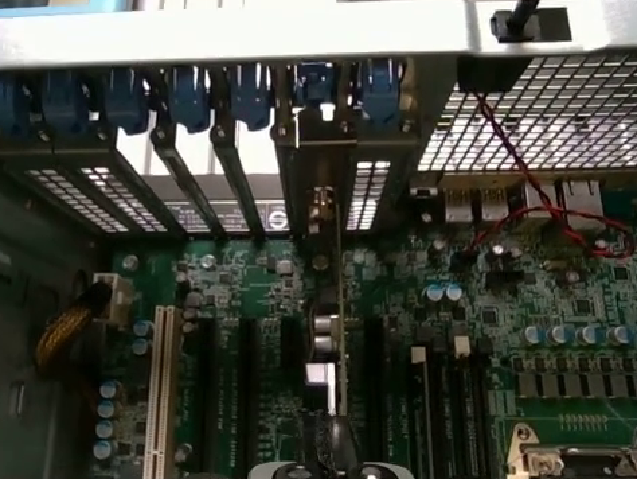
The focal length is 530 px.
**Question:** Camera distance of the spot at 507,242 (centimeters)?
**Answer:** 27.5 cm

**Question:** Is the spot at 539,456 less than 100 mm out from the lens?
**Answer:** No

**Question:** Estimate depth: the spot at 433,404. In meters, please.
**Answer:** 0.251 m

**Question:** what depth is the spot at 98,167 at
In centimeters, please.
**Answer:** 18.5 cm

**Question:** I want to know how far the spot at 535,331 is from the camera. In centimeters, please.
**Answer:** 25.7 cm

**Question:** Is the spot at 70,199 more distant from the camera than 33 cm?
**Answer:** No

